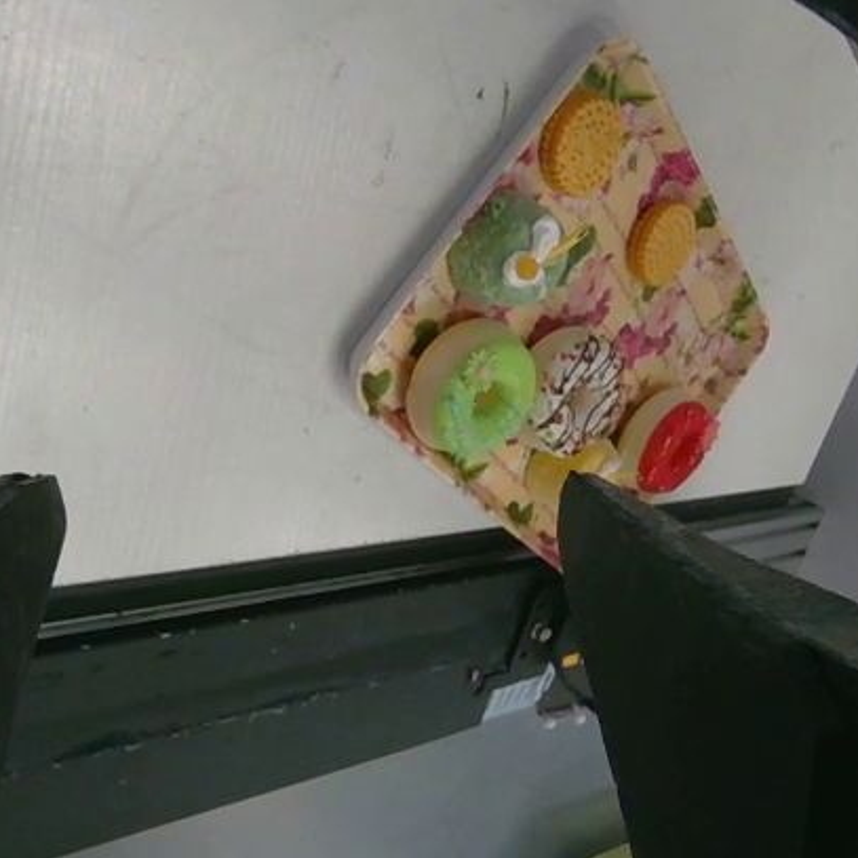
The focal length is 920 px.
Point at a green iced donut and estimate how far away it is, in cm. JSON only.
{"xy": [469, 395], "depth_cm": 42.9}
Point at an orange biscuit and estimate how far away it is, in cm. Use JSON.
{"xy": [663, 241], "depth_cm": 50.0}
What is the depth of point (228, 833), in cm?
52.9
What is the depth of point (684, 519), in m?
0.71
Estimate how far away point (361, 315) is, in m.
0.42
